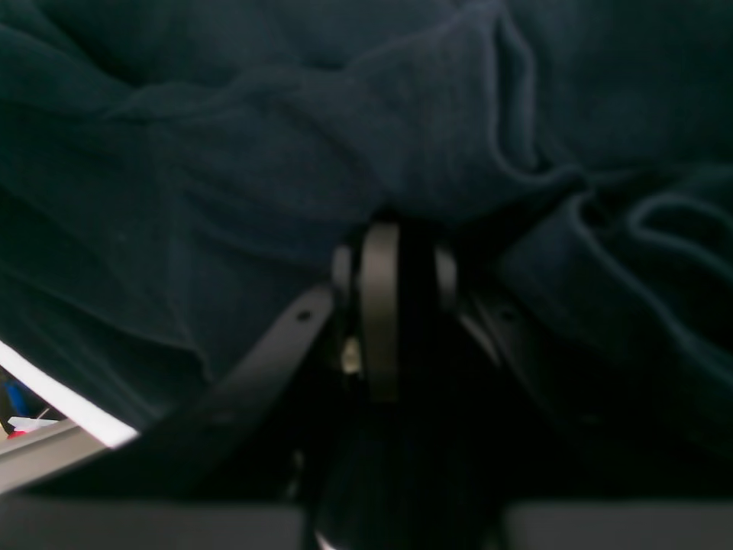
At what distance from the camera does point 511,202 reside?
0.093m

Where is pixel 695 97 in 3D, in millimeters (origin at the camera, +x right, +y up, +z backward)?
(65, 35, -76)

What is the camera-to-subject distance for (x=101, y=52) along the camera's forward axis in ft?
0.447

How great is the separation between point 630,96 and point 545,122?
0.67 inches

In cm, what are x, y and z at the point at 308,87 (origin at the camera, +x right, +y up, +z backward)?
(-1.4, 4.8, -10.8)

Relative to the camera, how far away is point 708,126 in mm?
76

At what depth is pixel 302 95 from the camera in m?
0.109

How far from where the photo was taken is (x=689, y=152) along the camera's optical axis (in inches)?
3.08

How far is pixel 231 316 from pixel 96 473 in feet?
0.277

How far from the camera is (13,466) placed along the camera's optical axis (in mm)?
253

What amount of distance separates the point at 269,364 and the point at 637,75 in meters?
0.090

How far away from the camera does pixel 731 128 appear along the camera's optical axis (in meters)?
0.075

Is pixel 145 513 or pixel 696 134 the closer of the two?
pixel 145 513

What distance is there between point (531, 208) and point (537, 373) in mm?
42

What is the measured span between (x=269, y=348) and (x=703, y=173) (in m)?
0.091

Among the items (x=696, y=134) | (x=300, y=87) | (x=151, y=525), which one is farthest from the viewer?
(x=300, y=87)

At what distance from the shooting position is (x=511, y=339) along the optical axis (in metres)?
0.075

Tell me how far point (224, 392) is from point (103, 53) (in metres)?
0.125

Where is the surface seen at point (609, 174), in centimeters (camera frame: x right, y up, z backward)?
(5.2, 2.1, -8.4)

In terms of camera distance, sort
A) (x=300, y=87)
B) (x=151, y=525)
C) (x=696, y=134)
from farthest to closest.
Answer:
1. (x=300, y=87)
2. (x=696, y=134)
3. (x=151, y=525)

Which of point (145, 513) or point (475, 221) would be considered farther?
point (475, 221)

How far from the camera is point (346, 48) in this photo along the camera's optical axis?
106mm

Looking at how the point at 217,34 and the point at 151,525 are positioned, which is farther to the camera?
the point at 217,34
